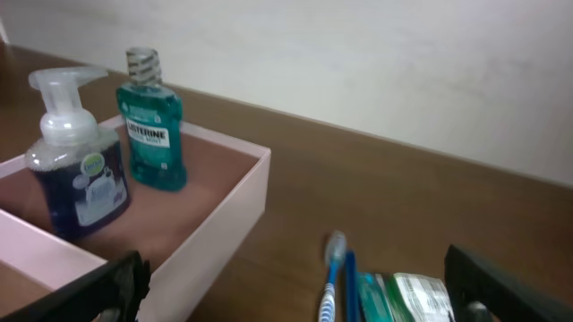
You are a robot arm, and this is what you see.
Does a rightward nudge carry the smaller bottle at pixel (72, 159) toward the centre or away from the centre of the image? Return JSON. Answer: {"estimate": "toward the centre"}
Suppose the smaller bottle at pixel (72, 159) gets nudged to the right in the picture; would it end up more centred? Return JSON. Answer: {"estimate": "yes"}
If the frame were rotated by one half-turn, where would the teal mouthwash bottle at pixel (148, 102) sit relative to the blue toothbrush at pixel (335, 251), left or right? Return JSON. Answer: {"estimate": "right"}
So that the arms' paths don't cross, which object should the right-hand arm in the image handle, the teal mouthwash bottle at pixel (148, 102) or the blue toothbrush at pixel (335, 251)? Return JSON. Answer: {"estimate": "the blue toothbrush"}
